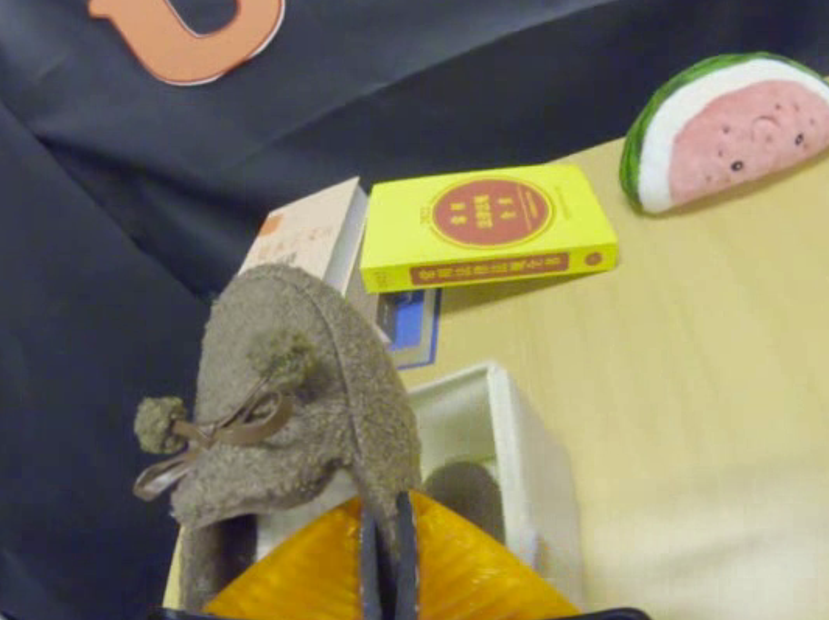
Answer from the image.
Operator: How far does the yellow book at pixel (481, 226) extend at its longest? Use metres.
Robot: 0.261 metres
